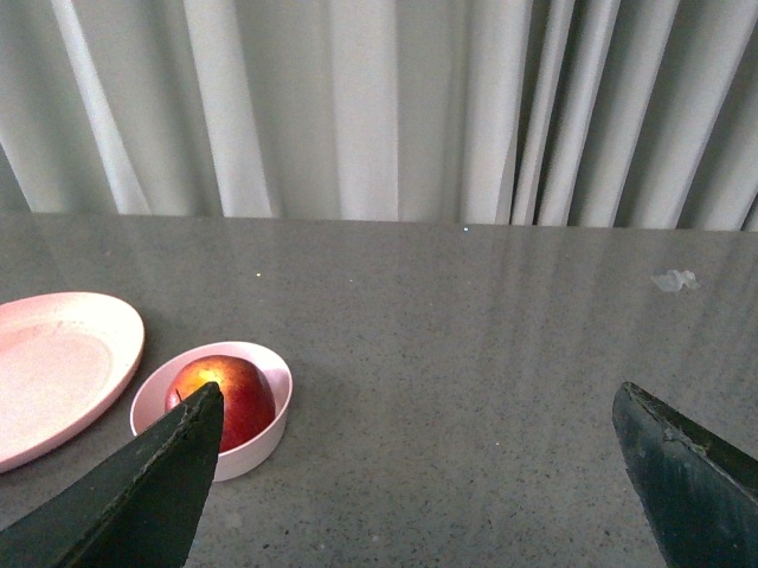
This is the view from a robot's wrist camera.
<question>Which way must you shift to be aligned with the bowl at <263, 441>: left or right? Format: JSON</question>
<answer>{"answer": "left"}</answer>
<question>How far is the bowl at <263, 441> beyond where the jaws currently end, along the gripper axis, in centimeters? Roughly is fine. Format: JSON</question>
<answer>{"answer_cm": 17}</answer>
